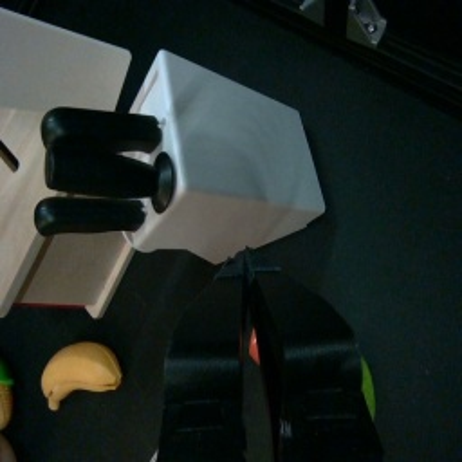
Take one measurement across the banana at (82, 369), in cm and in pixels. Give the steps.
True size ≈ 8.0 cm
Edge pixels: (42, 385), (115, 358)
Apparent size = sqrt((115 - 42)^2 + (385 - 358)^2) = 78 px
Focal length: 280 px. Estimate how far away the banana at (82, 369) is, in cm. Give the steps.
Distance from the camera = focal length * true size / apparent size = 280 * 8.0 / 78 = 28.7 cm
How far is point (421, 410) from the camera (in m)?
0.21
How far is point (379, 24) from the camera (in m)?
0.25
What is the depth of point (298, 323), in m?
0.08
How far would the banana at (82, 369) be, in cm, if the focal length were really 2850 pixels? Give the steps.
Distance from the camera = focal length * true size / apparent size = 2850 * 8.0 / 78 = 292.3 cm
